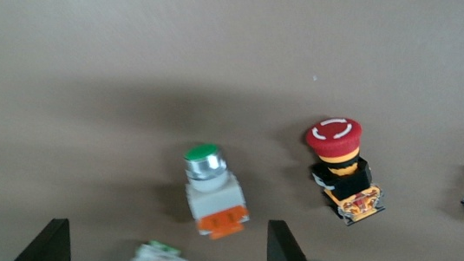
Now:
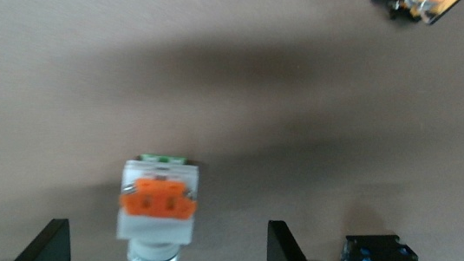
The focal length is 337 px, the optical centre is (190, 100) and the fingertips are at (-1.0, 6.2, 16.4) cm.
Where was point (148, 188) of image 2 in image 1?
out of view
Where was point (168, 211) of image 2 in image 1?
out of view
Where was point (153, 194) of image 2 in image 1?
out of view
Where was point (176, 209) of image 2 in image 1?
out of view
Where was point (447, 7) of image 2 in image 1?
[358, 219]
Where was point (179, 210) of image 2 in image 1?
out of view
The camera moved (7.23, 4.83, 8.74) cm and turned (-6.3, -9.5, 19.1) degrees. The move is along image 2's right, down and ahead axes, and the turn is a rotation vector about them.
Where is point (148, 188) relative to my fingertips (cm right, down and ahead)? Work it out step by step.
Same point in image 1: out of view, so can't triangulate
Depth by eye ≈ 16.8 cm
Right of the camera = (x - centre x) × depth / focal length = (148 - 190) × 16.8 / 337 = -2.1 cm
Down from the camera = (y - centre y) × depth / focal length = (188 - 100) × 16.8 / 337 = 4.4 cm
From the fingertips = (right, down, depth) - fingertips = (-2.1, 4.4, 16.8) - (-1.0, 6.2, 16.4) = (-1.1, -1.8, 0.4) cm
Between the fingers? no
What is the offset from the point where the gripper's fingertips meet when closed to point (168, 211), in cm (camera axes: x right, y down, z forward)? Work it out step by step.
Same point in image 1: out of view, so can't triangulate
Depth by eye ≈ 16.9 cm
Right of the camera = (x - centre x) × depth / focal length = (168 - 190) × 16.9 / 337 = -1.1 cm
Down from the camera = (y - centre y) × depth / focal length = (211 - 100) × 16.9 / 337 = 5.6 cm
From the fingertips = (right, down, depth) - fingertips = (-1.1, 5.6, 16.9) - (-1.0, 6.2, 16.4) = (-0.1, -0.6, 0.5) cm
Between the fingers? maybe
